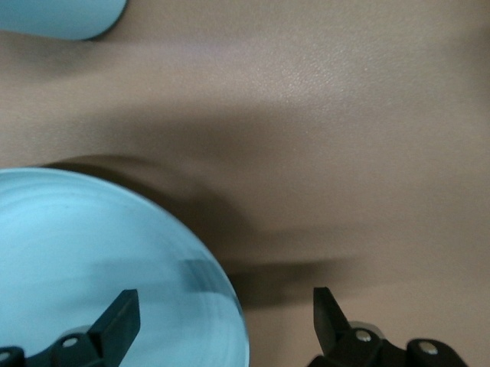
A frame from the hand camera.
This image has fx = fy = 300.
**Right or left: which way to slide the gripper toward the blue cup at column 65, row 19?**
left

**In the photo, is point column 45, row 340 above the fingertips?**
no

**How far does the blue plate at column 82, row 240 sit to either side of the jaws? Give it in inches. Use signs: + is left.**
3.2

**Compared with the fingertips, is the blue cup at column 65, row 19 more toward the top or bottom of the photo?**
top

